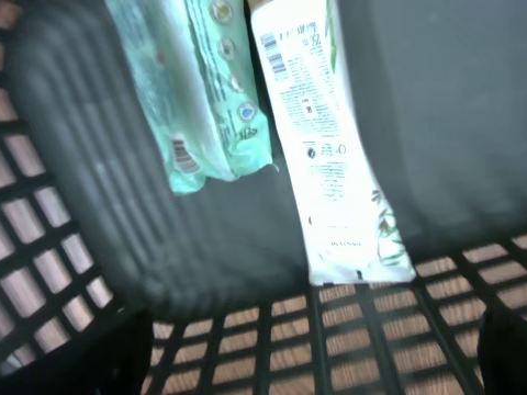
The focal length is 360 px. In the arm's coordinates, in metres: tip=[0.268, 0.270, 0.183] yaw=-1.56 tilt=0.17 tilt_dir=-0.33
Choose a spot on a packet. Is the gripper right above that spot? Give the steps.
Packet: pixel (183, 38)
Going straight down, the gripper lands at: (296, 177)
Error right in the image ≈ -0.061 m
Error up in the image ≈ 0.086 m
Image right, in the arm's axes = (cos(yaw), sin(yaw)) = (cos(-1.56), sin(-1.56)) = (0.011, -1.000)
Image up, in the arm's axes = (-sin(yaw), cos(yaw)) = (1.000, 0.011)
Move = error right × image right + error up × image up = -0.061 × (0.011, -1.000) + 0.086 × (1.000, 0.011) = (0.085, 0.062) m
Goal = tip + move = (0.268, 0.270) + (0.085, 0.062) = (0.353, 0.332) m
Distance to move = √(0.085² + 0.062²) = 0.105 m
Lined up (within 0.02 m)? 0.105 ≥ 0.02, so no
